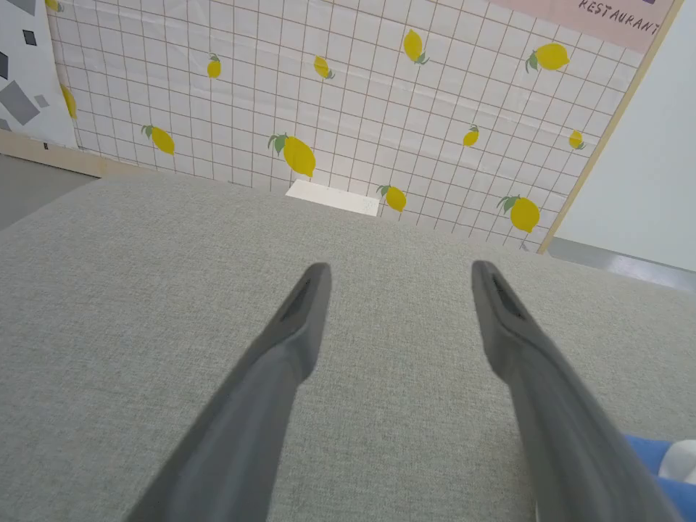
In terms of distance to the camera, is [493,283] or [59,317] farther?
[59,317]

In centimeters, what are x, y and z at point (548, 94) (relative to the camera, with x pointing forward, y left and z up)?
(70.8, -43.3, 36.3)

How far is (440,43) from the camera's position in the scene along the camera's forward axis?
0.691 m

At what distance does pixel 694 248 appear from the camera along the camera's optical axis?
1.038 m

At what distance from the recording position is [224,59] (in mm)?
783

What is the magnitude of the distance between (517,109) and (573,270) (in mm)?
508

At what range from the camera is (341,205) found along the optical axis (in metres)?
0.861

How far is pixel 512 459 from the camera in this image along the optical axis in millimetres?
192

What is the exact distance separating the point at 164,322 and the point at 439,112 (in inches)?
28.60

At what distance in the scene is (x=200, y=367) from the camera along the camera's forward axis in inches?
8.50

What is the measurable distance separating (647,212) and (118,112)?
4.996ft

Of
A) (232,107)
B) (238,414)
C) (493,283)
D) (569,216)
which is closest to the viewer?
(238,414)

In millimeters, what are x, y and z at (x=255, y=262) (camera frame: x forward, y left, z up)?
(301, 76, 0)

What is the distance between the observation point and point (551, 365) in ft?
0.226

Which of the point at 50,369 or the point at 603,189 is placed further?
the point at 603,189

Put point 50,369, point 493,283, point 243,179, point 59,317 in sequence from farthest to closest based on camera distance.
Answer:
1. point 243,179
2. point 59,317
3. point 50,369
4. point 493,283

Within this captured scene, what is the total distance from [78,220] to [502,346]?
1.217ft

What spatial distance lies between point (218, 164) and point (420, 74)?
1.805 ft

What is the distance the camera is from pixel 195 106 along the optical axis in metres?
0.860

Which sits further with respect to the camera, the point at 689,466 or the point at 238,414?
the point at 689,466

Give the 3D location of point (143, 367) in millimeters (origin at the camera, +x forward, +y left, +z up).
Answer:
(212, 115, -60)

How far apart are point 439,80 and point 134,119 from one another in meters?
0.748

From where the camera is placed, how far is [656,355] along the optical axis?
277mm
